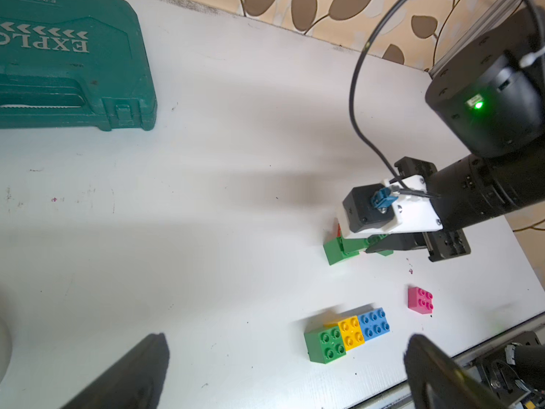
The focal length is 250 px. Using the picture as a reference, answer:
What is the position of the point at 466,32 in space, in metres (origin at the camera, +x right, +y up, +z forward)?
(0.586, 0.485, 0.706)

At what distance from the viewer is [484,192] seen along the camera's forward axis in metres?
0.210

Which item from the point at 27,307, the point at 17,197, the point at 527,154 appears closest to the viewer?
the point at 527,154

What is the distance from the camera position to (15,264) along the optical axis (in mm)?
256

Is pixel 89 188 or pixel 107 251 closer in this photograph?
pixel 107 251

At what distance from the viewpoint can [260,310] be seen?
12.19 inches

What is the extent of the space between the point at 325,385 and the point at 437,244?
20.9 centimetres

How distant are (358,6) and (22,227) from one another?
75.3 centimetres

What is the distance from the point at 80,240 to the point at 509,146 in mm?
415

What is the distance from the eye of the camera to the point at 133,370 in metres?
0.077

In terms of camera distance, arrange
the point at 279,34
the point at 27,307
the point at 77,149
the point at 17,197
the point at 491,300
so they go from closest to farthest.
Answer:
the point at 27,307, the point at 17,197, the point at 77,149, the point at 491,300, the point at 279,34

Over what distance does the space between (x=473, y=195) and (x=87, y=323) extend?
1.286 feet

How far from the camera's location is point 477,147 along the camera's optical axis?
192mm

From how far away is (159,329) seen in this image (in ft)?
0.885

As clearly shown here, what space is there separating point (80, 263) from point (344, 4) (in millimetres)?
714

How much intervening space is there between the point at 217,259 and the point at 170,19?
43.6 centimetres

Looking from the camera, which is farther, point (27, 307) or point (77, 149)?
point (77, 149)

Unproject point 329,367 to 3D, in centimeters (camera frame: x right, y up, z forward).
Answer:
(7.4, -19.7, 30.8)

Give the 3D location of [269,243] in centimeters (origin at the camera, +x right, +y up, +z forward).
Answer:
(-0.3, -5.2, 35.1)

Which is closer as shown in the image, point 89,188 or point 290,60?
point 89,188

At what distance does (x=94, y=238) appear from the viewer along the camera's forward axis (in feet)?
0.940

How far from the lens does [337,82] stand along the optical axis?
57.8 centimetres

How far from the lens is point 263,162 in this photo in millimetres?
407
